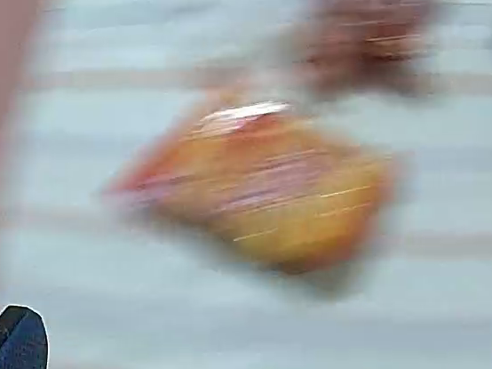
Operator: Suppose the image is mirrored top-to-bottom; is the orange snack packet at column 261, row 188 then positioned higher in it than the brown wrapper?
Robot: Yes
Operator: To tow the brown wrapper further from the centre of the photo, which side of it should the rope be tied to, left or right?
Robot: Right
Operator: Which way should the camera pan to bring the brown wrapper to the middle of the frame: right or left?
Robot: Right
